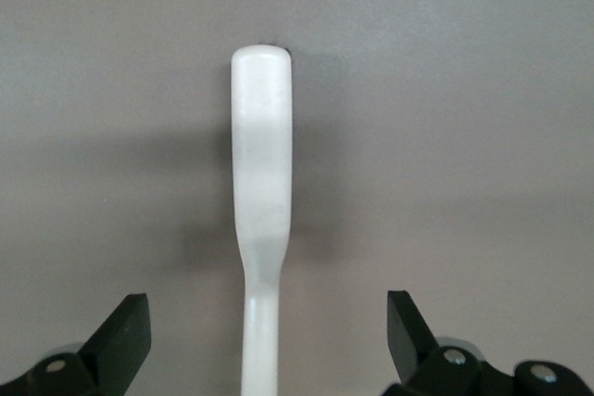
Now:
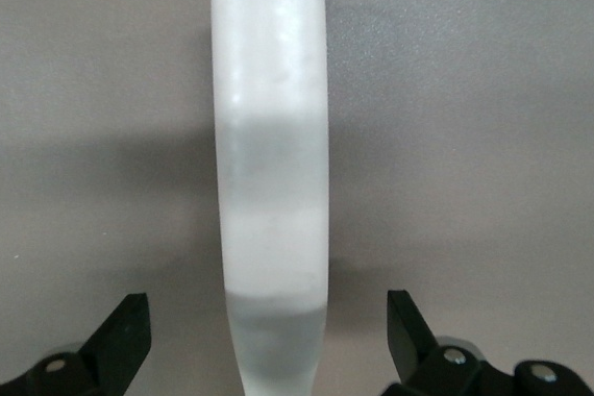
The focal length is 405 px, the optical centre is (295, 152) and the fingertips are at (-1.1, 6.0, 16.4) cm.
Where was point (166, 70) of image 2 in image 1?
[200, 88]
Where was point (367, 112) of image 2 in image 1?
[322, 116]
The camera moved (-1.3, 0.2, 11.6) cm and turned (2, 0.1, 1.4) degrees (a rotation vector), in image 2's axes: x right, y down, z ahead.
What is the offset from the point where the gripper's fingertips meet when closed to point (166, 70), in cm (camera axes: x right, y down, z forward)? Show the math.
Same point in image 1: (200, 88)
Lens distortion: small
With the camera's turn undone = (200, 88) rotated by (-2, -0.1, -1.4) degrees = (198, 105)
Parallax in y = 105 − 70 = 35 px
Pixels from centre = 105 − 152 = -47 px
Depth = (focal length × move down − pixels from centre × move ahead) ÷ parallax = (405 × 0.2 − (-47) × 11.6) ÷ 35 = (81 − (-545.2)) ÷ 35 = 626.2 ÷ 35 = 17.9 cm
Right of the camera = (x − centre x) × depth ÷ focal length = (166 − 295) × 17.9 ÷ 405 = -5.7 cm
Down from the camera = (y − centre y) × depth ÷ focal length = (70 − 152) × 17.9 ÷ 405 = -3.6 cm
From the fingertips = (right, down, depth) − fingertips = (-5.7, -3.6, 17.9) − (-1.1, 6.0, 16.4) = (-4.6, -9.6, 1.5) cm
Is that point where the fingertips would close? no
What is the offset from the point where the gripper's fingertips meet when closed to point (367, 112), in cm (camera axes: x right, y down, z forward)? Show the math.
Same point in image 1: (322, 116)
Lens distortion: small
With the camera's turn undone = (322, 116) rotated by (-2, -0.1, -1.4) degrees = (321, 130)
Parallax in x = 321 − 367 = -46 px
Pixels from centre = 321 − 295 = 26 px
Depth = (focal length × move right − pixels from centre × move ahead) ÷ parallax = (405 × (-1.3) − 26 × 11.6) ÷ (-46) = (-526.5 − 301.6) ÷ (-46) = -828.1 ÷ (-46) = 18.0 cm
Right of the camera = (x − centre x) × depth ÷ focal length = (367 − 295) × 18.0 ÷ 405 = 3.2 cm
Down from the camera = (y − centre y) × depth ÷ focal length = (112 − 152) × 18.0 ÷ 405 = -1.8 cm
From the fingertips = (right, down, depth) − fingertips = (3.2, -1.8, 18.0) − (-1.1, 6.0, 16.4) = (4.3, -7.8, 1.6) cm
Is that point where the fingertips would close? no
